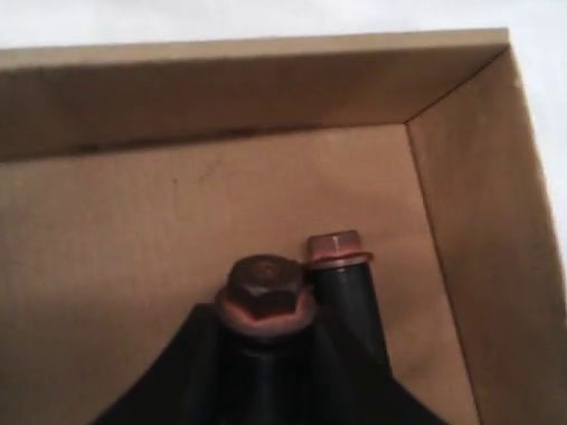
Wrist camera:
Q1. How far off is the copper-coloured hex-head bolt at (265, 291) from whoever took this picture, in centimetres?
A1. Roughly 9.7 cm from the viewpoint.

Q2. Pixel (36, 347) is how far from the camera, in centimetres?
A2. Close to 13.2 cm.

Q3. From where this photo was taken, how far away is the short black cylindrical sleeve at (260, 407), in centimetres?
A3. Around 10.4 cm.

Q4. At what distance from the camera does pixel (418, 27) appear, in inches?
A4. Depth: 7.7 in.

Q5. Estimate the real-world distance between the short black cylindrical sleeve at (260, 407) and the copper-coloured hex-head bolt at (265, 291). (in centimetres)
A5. Straight line: 2.3 cm.

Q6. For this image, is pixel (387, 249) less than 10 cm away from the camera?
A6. nope

